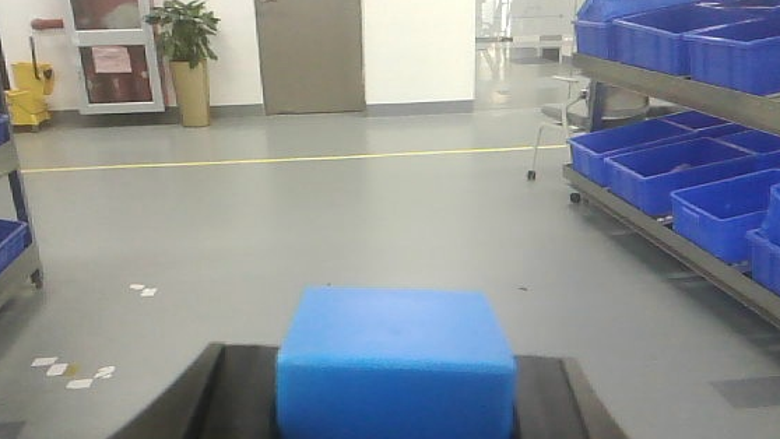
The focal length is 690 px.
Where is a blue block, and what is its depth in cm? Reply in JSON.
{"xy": [396, 379], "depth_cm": 9.2}
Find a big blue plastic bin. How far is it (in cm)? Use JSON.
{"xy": [654, 178], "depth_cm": 251.5}
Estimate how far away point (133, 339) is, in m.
2.274
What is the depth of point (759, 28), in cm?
223.1
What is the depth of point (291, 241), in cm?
304.6
